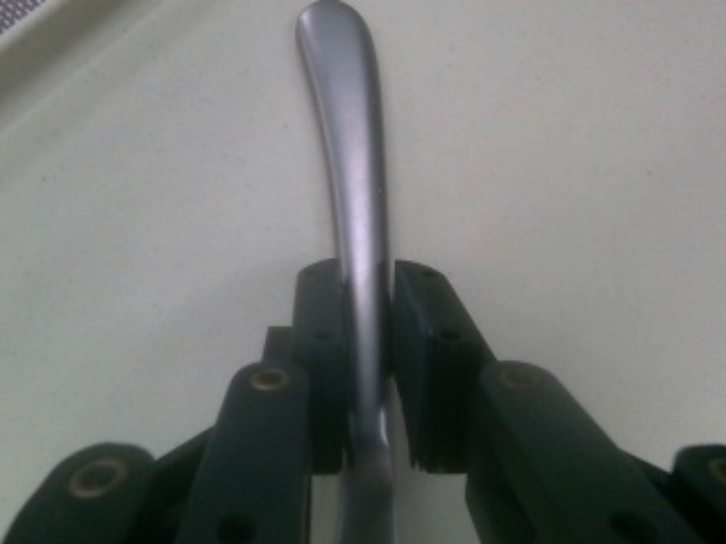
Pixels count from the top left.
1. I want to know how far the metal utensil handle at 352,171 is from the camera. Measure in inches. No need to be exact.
4 in
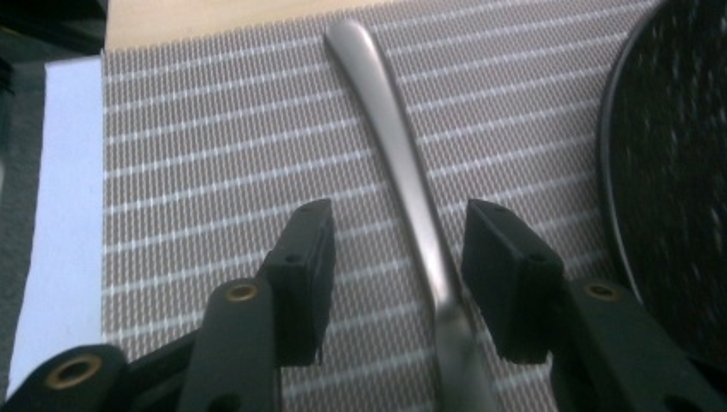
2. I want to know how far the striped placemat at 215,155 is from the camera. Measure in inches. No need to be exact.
5 in
